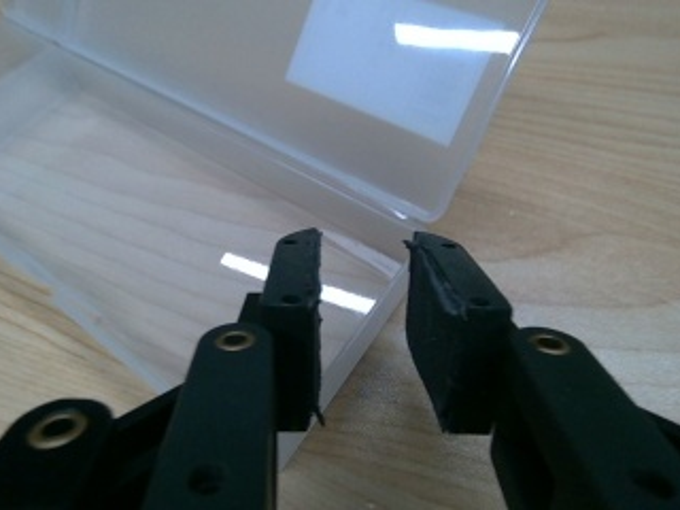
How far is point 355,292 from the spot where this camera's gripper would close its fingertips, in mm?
11

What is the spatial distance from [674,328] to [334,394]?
0.089 metres

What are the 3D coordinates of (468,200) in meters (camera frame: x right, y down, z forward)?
(0.040, -0.017, 0.147)

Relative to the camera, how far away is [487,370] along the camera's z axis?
7.6cm

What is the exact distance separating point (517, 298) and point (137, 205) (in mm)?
126

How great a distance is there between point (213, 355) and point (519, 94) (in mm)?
150

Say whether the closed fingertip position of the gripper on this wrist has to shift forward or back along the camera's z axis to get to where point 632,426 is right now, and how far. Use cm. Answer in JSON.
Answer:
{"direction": "back", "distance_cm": 5.7}

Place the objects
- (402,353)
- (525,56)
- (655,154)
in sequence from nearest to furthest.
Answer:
1. (402,353)
2. (655,154)
3. (525,56)

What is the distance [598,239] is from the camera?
0.447ft

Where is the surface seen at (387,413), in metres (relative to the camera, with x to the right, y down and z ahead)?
(0.012, 0.040, 0.116)

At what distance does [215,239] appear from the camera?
14.7 cm

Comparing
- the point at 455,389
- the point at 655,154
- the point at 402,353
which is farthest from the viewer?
the point at 655,154

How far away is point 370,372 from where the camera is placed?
0.399 feet

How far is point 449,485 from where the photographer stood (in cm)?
10.7

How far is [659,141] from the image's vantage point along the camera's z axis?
152 millimetres

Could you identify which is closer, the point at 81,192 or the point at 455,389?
the point at 455,389

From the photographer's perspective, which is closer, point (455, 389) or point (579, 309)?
point (455, 389)

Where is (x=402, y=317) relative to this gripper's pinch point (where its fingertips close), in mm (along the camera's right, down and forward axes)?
(11, 10, 7)

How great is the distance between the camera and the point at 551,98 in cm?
16.6

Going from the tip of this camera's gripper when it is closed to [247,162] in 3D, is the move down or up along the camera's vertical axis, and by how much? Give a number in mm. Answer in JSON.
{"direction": "up", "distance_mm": 38}

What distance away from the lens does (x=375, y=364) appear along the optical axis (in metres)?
0.122

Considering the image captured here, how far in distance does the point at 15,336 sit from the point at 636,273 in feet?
0.594

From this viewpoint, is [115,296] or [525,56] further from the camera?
[525,56]

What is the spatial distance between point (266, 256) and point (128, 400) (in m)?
0.055

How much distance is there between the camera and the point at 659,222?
0.137 m

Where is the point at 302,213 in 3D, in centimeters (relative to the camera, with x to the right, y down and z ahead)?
(-1.2, -1.3, 14.9)
